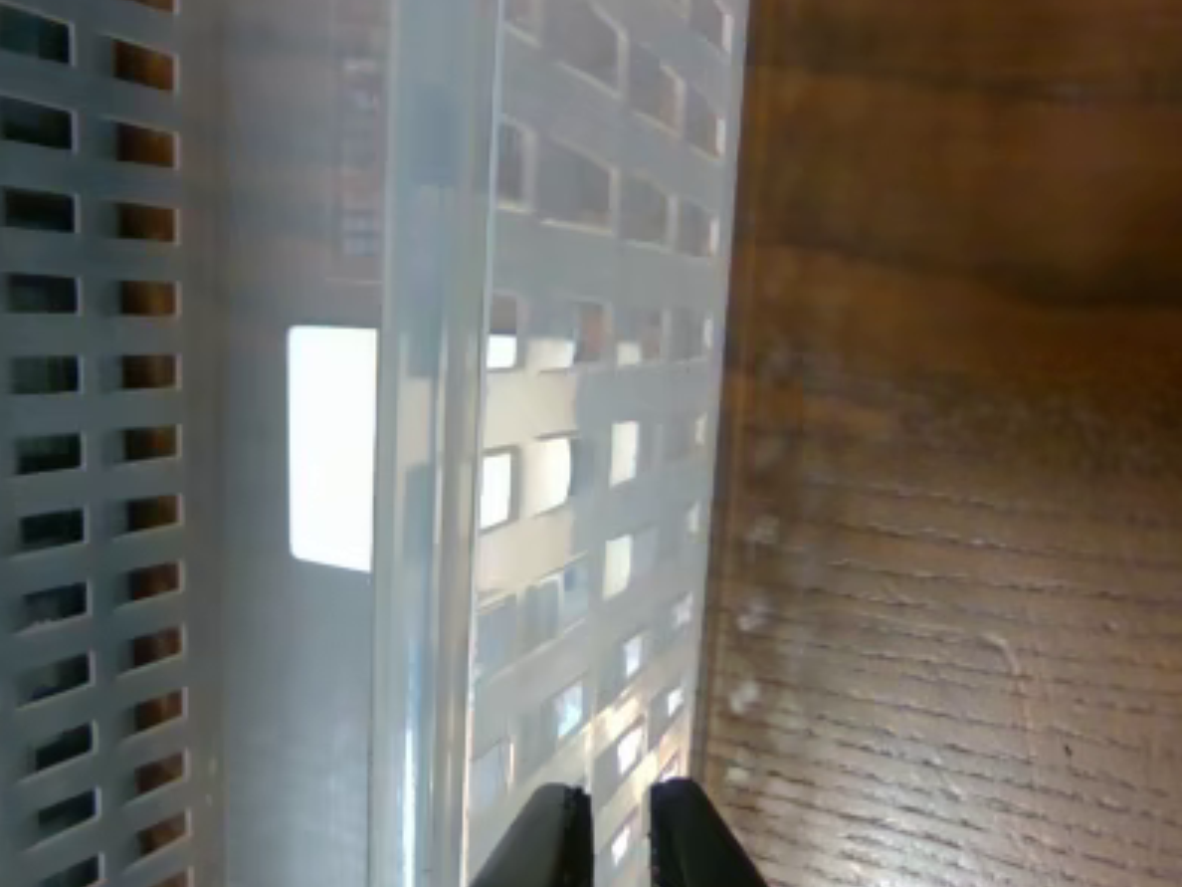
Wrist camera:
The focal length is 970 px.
Q1. Report the longest visible dimension of the white label. No need to be exact.
A1. It comes to about 2 in.

Q2. How far back from the lens is the white label? No need to be exact.
A2. Looks like 7 in.

